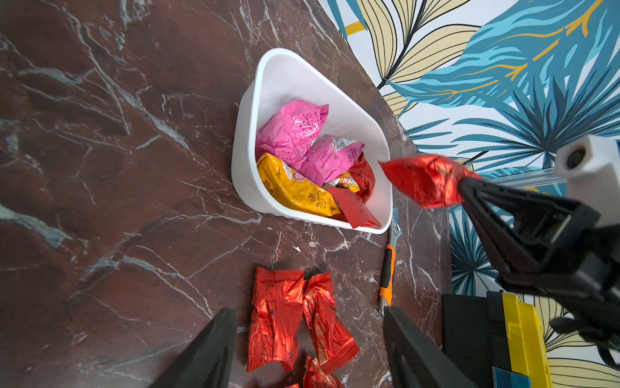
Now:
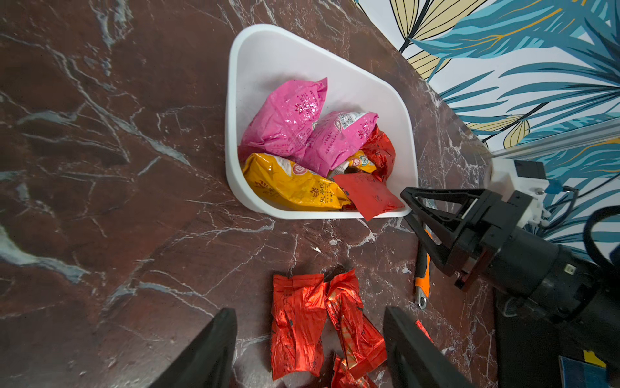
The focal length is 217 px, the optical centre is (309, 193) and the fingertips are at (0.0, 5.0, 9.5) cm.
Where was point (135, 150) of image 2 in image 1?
[136, 124]
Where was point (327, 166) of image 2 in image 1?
[322, 179]
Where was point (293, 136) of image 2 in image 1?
[295, 148]
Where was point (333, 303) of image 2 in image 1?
[309, 301]
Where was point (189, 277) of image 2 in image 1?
[174, 258]
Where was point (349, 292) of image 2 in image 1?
[324, 292]
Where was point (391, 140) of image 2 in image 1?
[372, 169]
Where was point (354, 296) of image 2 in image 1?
[329, 296]
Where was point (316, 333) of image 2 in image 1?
[293, 325]
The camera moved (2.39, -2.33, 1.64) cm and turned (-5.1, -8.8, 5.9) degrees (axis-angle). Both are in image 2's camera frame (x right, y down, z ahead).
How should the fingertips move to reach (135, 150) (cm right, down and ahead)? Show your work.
Same point in image 1: (136, 124)
Lens distortion: small
With the camera's turn undone = (136, 124) rotated by (5.1, 8.8, -5.9) degrees = (175, 126)
Disparity in x = 175 - 135 = 40 px
Pixels from centre = 175 - 309 = -134 px
Depth = (focal length * move right - pixels from centre * move ahead) / disparity = (217 * 2.39 - (-134) * 1.64) / 40 = (518.63 - (-219.76)) / 40 = 738.39 / 40 = 18.5 cm
Right of the camera ≈ -14.9 cm
Down from the camera ≈ -3.4 cm
From the fingertips = (right, down, depth) - fingertips = (-14.9, -3.4, 18.5) - (0.0, 5.0, 9.5) = (-14.9, -8.4, 9.0) cm
Between the fingers? no
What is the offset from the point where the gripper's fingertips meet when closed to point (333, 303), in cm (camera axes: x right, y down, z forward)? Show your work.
Same point in image 1: (309, 301)
Lens distortion: small
With the camera's turn undone = (309, 301) rotated by (5.1, 8.8, -5.9) degrees = (352, 277)
Disparity in y = 277 - 303 = -26 px
Pixels from centre = 277 - 193 = 84 px
Depth = (focal length * move down - pixels from centre * move ahead) / disparity = (217 * (-2.33) - 84 * 1.64) / (-26) = (-505.61 - 137.76) / (-26) = -643.37 / (-26) = 24.7 cm
Right of the camera ≈ 2.7 cm
Down from the camera ≈ 11.7 cm
From the fingertips = (right, down, depth) - fingertips = (2.7, 11.7, 24.7) - (0.0, 5.0, 9.5) = (2.7, 6.7, 15.2) cm
Between the fingers? no
